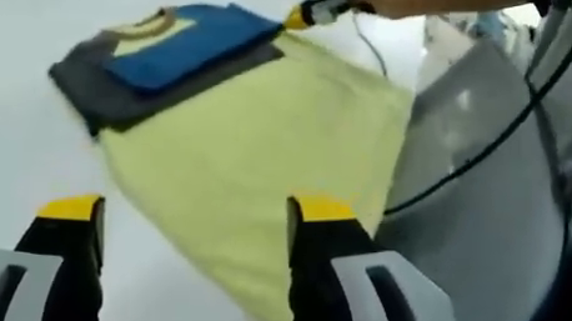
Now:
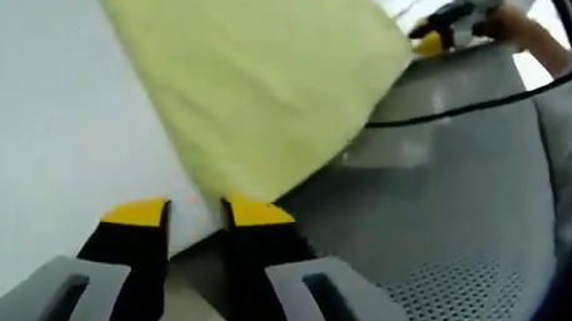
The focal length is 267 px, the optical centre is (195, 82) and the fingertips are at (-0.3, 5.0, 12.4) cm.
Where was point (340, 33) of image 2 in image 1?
[342, 130]
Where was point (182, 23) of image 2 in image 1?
[207, 197]
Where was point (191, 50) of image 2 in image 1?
[223, 221]
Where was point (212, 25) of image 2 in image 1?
[232, 187]
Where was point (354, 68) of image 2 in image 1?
[364, 159]
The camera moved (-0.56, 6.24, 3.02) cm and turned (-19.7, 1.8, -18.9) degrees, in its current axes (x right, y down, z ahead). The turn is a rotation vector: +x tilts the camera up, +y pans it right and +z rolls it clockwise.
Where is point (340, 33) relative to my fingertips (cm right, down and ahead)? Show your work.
In image 1: (342, 130)
Lens distortion: too large to triangulate
Depth ≈ 24.6 cm
Right of the camera ≈ 15.2 cm
Down from the camera ≈ -5.2 cm
From the fingertips = (right, down, depth) − fingertips = (15.2, -5.2, 24.6) − (-0.3, 5.0, 12.4) = (15.5, -10.2, 12.2) cm
Would the fingertips close on that exact spot? no
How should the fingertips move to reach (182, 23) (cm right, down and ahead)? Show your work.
In image 1: (207, 197)
Lens distortion: too large to triangulate
Depth ≈ 18.9 cm
Right of the camera = (x − centre x) × depth / focal length = (182 − 195) × 18.9 / 267 = -0.9 cm
Down from the camera = (y − centre y) × depth / focal length = (23 − 82) × 18.9 / 267 = -4.2 cm
From the fingertips = (right, down, depth) − fingertips = (-0.9, -4.2, 18.9) − (-0.3, 5.0, 12.4) = (-0.6, -9.2, 6.5) cm
Would the fingertips close on that exact spot? no
